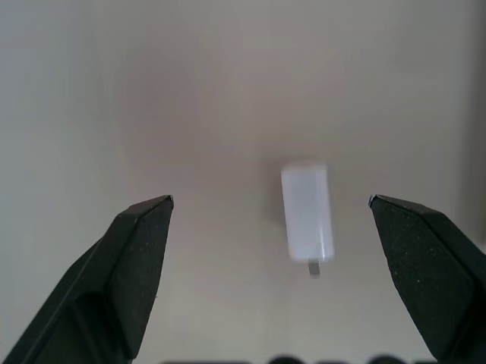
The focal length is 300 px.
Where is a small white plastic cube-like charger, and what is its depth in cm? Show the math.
Position in the image: (307, 214)
Edge pixels: (286, 220), (330, 217)
Apparent span = √((330 - 286)² + (220 - 217)²) = 44 px
Actual span ≈ 2.1 cm
Distance from the camera = focal length · actual span / apparent span = 300 · 2.1 / 44 = 14.3 cm
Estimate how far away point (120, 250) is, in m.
0.064
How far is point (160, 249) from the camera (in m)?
0.090
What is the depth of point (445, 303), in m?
0.066
